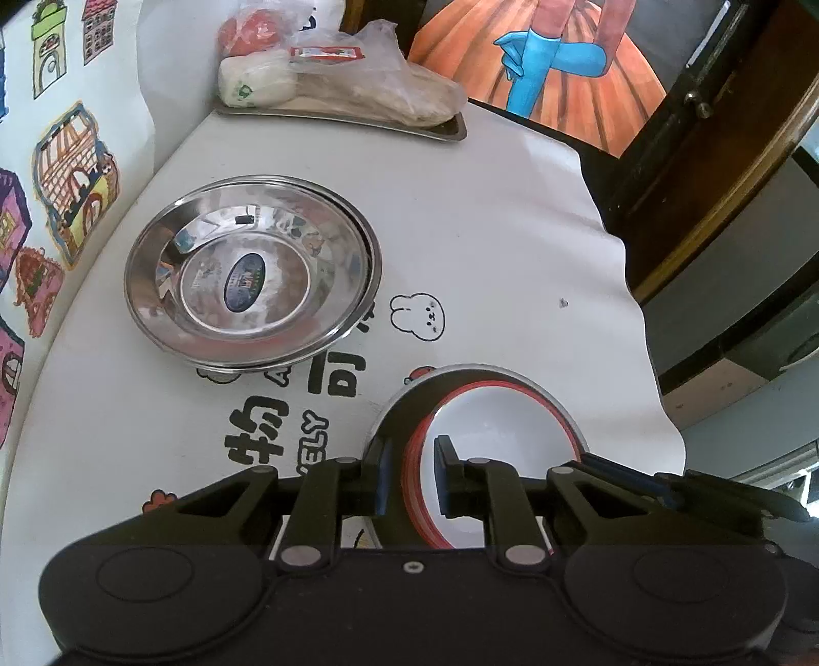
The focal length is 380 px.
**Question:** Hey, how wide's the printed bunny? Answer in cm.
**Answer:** 4.0

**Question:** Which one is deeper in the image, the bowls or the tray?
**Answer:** tray

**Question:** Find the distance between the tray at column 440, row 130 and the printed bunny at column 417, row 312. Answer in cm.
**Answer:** 26.9

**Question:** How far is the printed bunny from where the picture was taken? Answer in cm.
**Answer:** 27.1

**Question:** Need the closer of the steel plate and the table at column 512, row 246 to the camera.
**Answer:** steel plate

